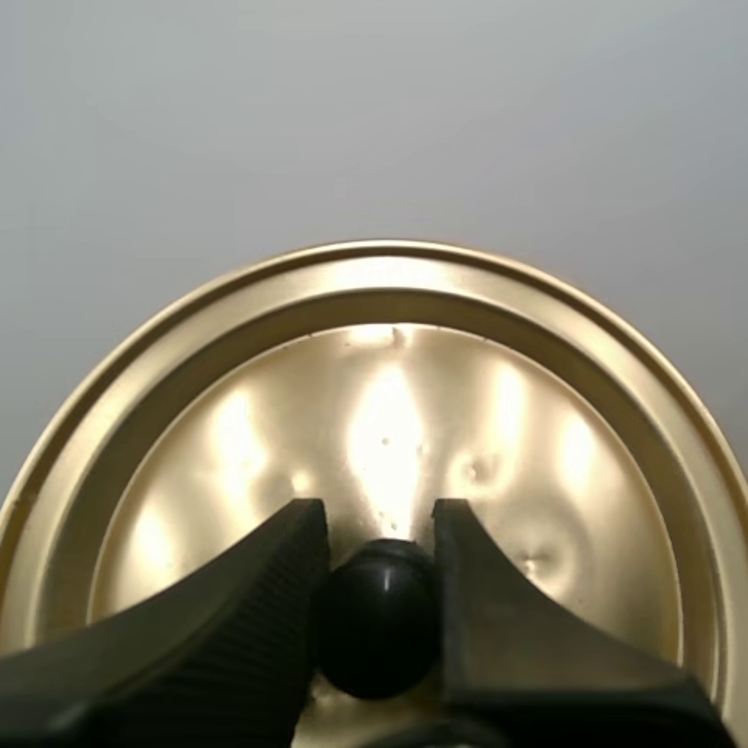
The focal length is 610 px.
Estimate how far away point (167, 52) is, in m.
0.39
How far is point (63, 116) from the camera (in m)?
0.40
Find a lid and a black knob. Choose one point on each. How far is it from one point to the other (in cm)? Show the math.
Lid: at (377, 377), depth ≈ 14.9 cm
Black knob: at (377, 600), depth ≈ 11.1 cm
Offset across the image ≈ 4.1 cm
Depth offset = 14.9 - 11.1 = 3.8 cm
Straight-line distance = √(offset across the image² + depth offset²) = √(4.1² + 3.8²) = 5.6 cm
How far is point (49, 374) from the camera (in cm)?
48.2
